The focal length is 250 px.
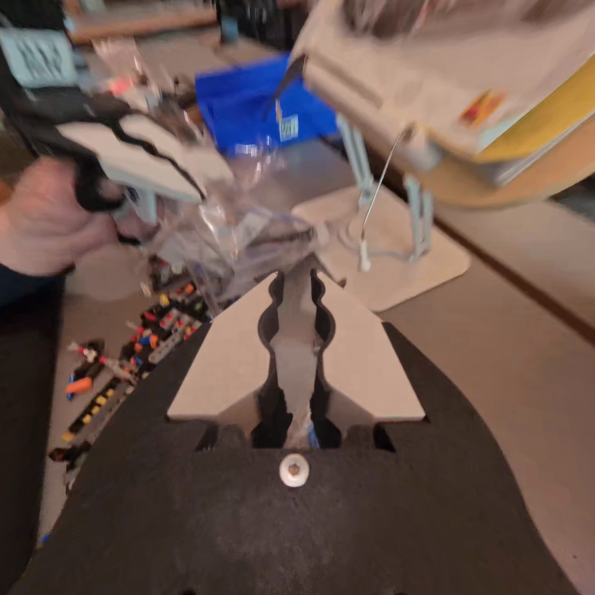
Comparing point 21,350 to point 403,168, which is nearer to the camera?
point 403,168

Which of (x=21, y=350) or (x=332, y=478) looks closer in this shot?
(x=332, y=478)

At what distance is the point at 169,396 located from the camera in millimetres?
67

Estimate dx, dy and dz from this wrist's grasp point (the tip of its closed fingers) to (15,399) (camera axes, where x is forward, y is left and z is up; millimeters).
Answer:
(82, 265, -111)

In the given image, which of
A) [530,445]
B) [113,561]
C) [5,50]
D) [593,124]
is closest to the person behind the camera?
[113,561]

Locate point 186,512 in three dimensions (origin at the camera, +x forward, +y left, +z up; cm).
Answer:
(4.4, 2.0, -3.8)

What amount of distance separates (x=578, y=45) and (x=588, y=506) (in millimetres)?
280

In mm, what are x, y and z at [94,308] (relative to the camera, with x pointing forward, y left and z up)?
(317, 258, -14)

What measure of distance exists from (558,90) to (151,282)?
1.261ft

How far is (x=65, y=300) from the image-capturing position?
32.9 cm

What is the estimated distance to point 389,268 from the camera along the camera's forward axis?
1.042 ft

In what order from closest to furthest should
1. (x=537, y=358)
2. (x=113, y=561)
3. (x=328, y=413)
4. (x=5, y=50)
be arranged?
(x=113, y=561)
(x=328, y=413)
(x=5, y=50)
(x=537, y=358)

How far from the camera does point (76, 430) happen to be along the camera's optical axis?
20.7cm

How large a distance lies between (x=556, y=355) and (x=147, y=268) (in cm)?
47.4

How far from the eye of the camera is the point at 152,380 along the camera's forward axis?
0.071m

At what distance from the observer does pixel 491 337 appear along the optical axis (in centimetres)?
25.7

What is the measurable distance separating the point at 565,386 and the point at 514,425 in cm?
6.7

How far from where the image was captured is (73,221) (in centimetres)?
22.0

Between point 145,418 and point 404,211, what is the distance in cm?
40.8

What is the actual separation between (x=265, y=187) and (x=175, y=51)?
3.874 feet

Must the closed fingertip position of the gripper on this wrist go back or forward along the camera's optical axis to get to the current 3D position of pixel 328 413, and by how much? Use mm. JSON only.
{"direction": "back", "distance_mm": 78}

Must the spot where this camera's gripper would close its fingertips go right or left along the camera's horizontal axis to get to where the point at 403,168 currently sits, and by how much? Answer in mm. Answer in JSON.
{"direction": "right", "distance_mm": 74}

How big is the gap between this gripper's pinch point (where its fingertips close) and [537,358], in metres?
0.259

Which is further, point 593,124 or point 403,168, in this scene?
point 403,168

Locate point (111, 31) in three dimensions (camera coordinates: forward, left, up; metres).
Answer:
(1.232, 0.918, 1.313)

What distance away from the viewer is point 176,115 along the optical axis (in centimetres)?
60.5

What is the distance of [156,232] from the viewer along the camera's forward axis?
0.836 feet
